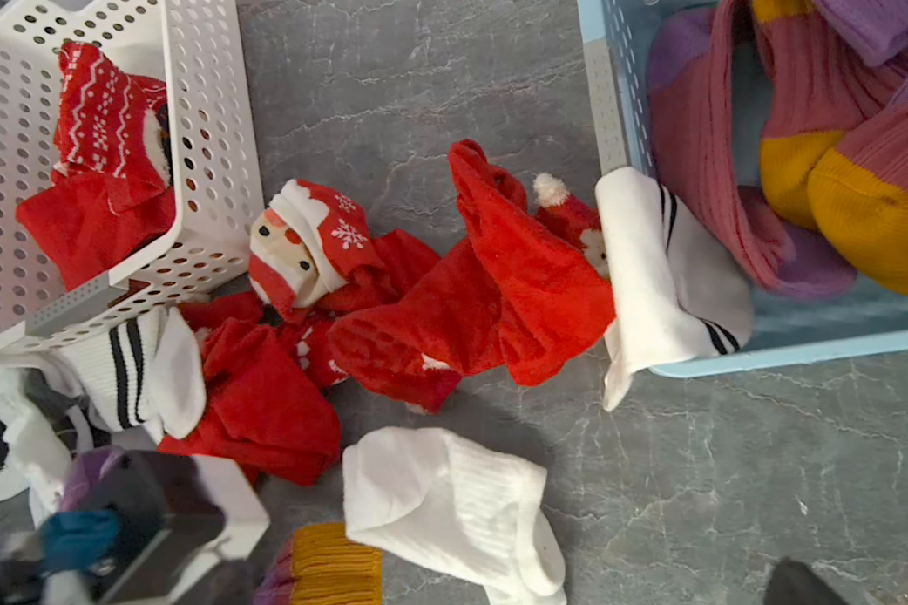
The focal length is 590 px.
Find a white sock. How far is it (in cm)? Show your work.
Pixel: (437, 497)
Opposite edges: (353, 445), (563, 576)
Span in the image = √((563 - 353)² + (576 - 445)²) = 248 px
Actual span ≈ 12.2 cm
Depth = focal length · actual span / span in the image = 590 · 12.2 / 248 = 29.0 cm
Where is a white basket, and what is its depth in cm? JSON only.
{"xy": [164, 17], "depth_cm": 40.3}
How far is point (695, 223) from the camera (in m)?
0.28
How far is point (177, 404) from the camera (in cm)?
36.5
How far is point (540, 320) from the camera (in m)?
0.28
